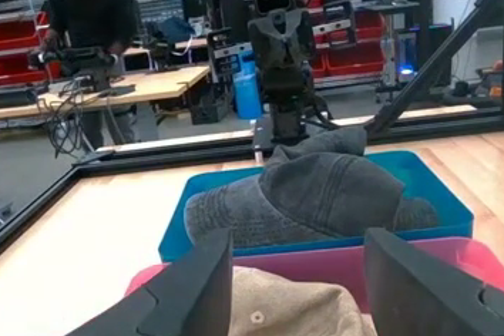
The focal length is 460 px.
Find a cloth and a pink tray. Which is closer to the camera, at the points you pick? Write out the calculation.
Cloth: at (322, 195), depth ≈ 38.6 cm
Pink tray: at (332, 266), depth ≈ 35.0 cm
Depths: 35.0 < 38.6
Answer: pink tray
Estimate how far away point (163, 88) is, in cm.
216.0
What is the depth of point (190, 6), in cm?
484.3
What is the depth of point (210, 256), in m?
0.09
